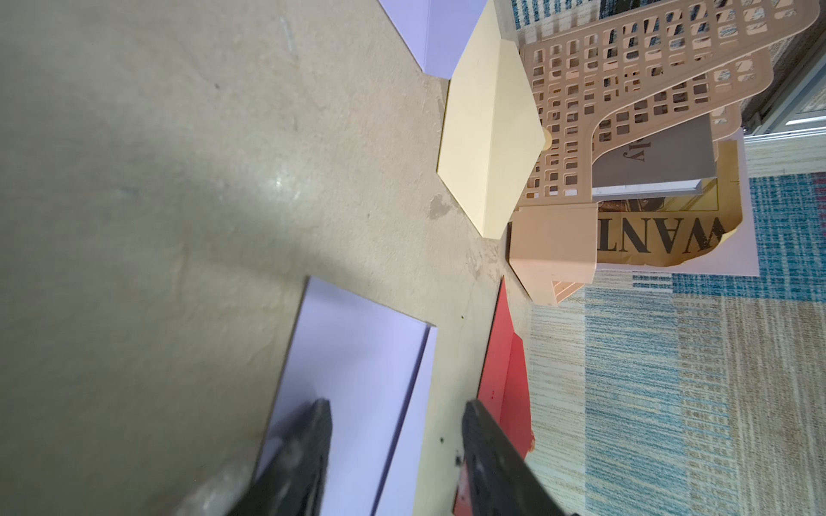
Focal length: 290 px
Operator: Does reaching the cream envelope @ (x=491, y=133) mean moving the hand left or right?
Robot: Right
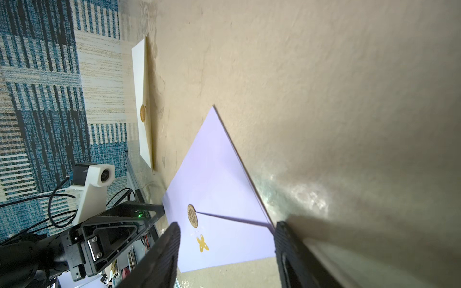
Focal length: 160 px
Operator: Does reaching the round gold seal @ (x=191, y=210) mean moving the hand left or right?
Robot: Left
